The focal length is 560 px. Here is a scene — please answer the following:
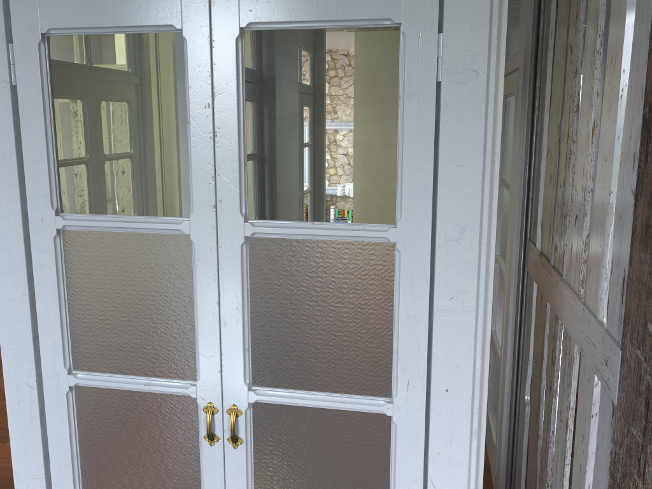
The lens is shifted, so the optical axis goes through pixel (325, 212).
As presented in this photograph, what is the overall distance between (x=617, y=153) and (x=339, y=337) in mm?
761

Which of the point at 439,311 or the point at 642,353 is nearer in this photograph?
the point at 642,353

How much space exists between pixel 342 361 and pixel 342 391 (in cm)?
8

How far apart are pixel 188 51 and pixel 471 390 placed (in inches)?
40.3

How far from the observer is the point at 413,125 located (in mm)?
1243

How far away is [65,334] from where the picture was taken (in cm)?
150

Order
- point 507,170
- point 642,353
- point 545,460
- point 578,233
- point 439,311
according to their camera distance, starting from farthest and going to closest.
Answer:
point 507,170
point 545,460
point 578,233
point 439,311
point 642,353

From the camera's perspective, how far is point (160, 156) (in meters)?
1.38

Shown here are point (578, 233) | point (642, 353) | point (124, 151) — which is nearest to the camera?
point (642, 353)

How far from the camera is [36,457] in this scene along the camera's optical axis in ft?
5.11

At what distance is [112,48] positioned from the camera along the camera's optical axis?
1.35 metres

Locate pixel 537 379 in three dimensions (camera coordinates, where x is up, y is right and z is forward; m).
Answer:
(-0.58, 0.75, 1.98)

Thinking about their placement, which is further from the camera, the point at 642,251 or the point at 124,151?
the point at 124,151

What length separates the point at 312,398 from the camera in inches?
55.2

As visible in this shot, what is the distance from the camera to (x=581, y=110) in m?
1.52

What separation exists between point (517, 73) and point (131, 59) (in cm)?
177

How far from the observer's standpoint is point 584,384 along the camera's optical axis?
4.64 ft

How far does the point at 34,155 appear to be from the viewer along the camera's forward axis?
1419 millimetres

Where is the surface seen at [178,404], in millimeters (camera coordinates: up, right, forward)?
(-504, -388, 1482)

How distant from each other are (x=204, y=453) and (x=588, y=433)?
3.18 feet

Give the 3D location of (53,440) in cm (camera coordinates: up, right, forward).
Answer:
(-63, -75, 155)

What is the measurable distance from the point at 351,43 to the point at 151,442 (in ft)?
3.79

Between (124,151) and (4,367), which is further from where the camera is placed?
(4,367)
